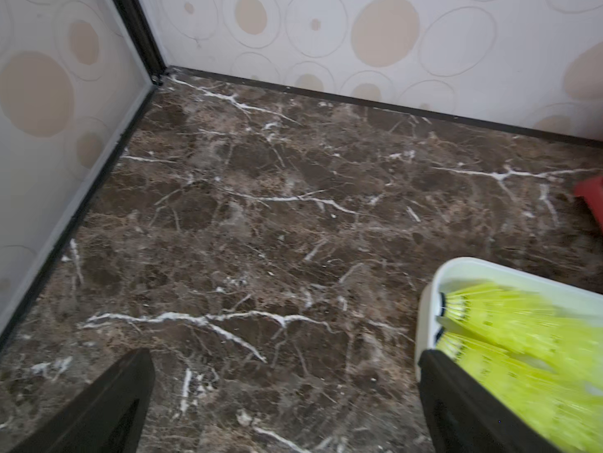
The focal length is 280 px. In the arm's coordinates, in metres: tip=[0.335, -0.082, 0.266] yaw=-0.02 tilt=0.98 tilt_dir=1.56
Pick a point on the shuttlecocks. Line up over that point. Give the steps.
Shuttlecocks: pixel (534, 343)
Going straight down, the gripper lands at: (285, 369)
Gap right in the image ≈ 0.265 m
Gap up in the image ≈ 0.021 m
Image right, in the arm's axes = (cos(yaw), sin(yaw)) = (cos(-0.02), sin(-0.02)) = (1.000, -0.020)
Image up, in the arm's axes = (-sin(yaw), cos(yaw)) = (0.020, 1.000)
Move = gap right × image right + gap up × image up = 0.265 × (1.000, -0.020) + 0.021 × (0.020, 1.000) = (0.265, 0.016) m
Target = tip + move = (0.335, -0.082) + (0.265, 0.016) = (0.600, -0.066) m
Distance to move = √(0.265² + 0.016²) = 0.265 m
Lined up before the move (within 0.02 m)? 0.265 ≥ 0.02, so no
